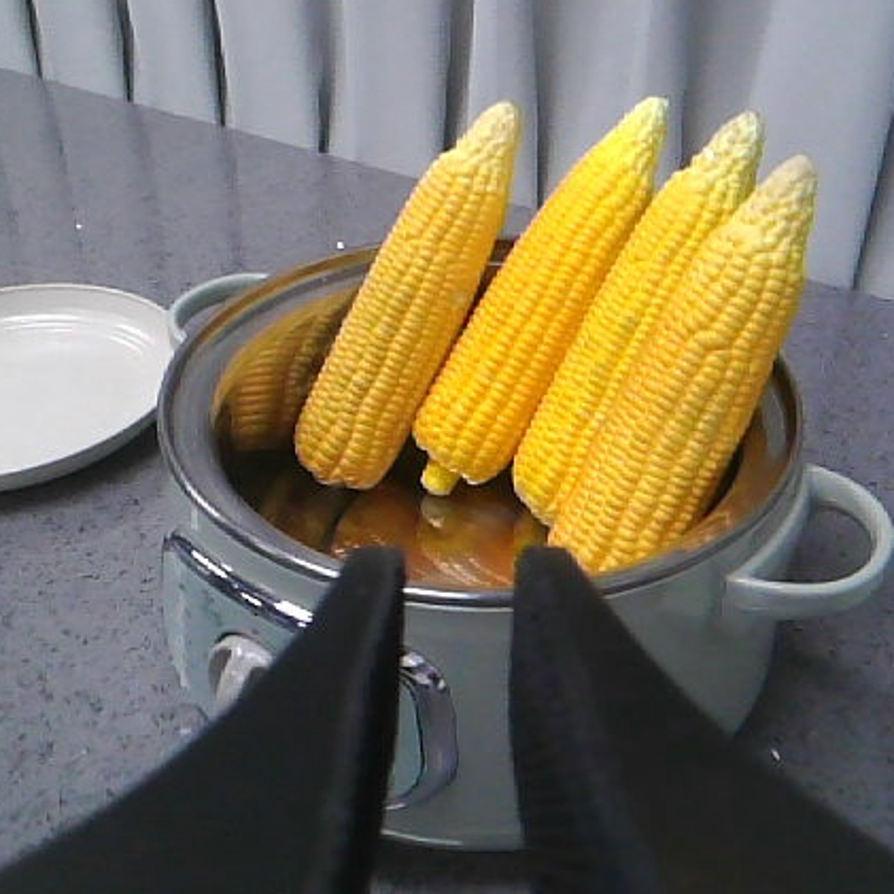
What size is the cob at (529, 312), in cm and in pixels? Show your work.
Physical span ~ 19.2 cm
Endpoints: (433, 493), (643, 100)
Span in the image = sqrt((643 - 433)**2 + (493 - 100)**2) = 446 px
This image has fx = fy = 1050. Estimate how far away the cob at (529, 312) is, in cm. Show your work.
Distance = focal length * physical span / span in the image = 1050 * 19.2 / 446 = 45.2 cm
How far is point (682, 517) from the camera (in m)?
0.379
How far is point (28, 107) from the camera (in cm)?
106.1
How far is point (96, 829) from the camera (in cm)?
6.5
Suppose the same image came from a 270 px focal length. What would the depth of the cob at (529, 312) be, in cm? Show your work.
Distance = focal length * physical span / span in the image = 270 * 19.2 / 446 = 11.6 cm
